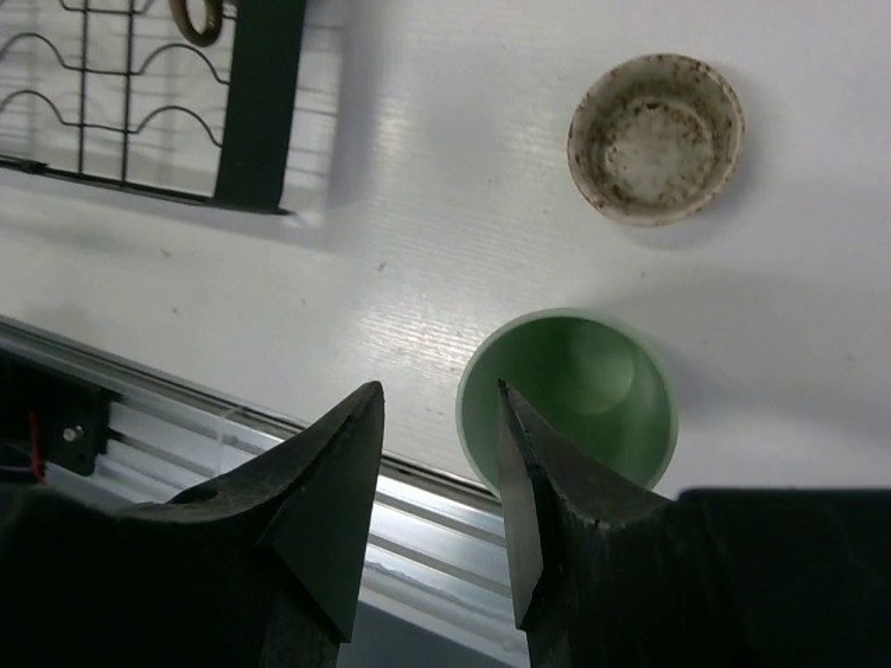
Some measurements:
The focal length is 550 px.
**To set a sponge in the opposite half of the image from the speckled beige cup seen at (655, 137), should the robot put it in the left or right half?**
left

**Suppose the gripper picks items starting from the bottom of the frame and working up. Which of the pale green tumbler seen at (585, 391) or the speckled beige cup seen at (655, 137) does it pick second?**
the speckled beige cup

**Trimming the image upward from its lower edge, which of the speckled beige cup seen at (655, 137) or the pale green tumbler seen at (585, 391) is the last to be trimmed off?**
the speckled beige cup

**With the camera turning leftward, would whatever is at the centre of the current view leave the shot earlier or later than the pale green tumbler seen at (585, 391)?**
later

